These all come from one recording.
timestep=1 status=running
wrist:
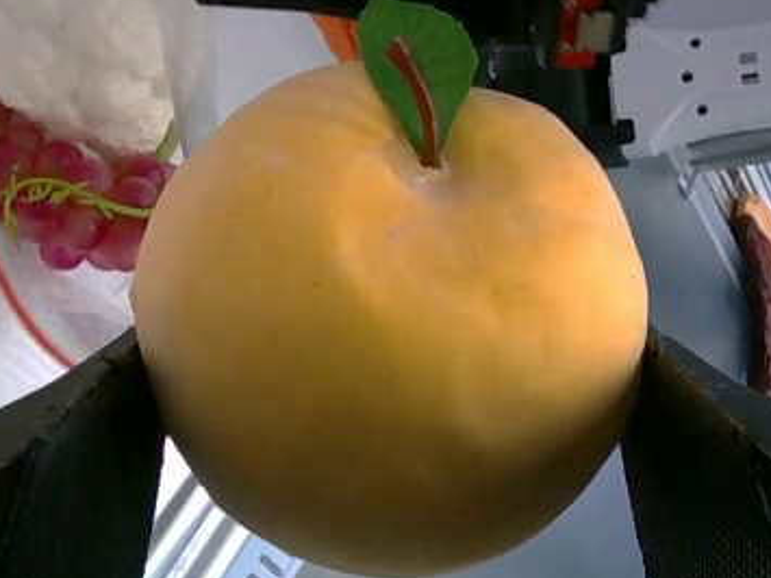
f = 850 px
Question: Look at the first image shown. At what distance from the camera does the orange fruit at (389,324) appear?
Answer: 10.1 cm

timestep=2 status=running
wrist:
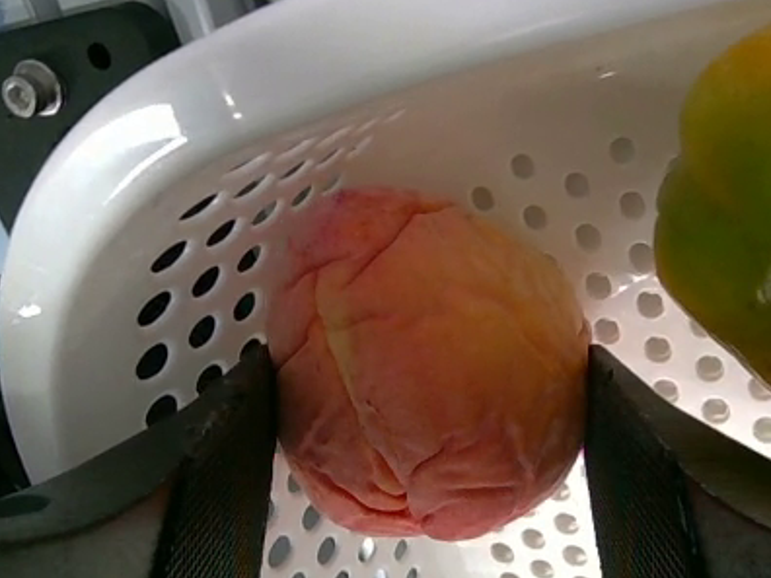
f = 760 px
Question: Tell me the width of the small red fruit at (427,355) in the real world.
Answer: 5.4 cm

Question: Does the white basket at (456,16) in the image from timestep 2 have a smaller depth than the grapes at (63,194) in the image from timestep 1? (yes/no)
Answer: yes

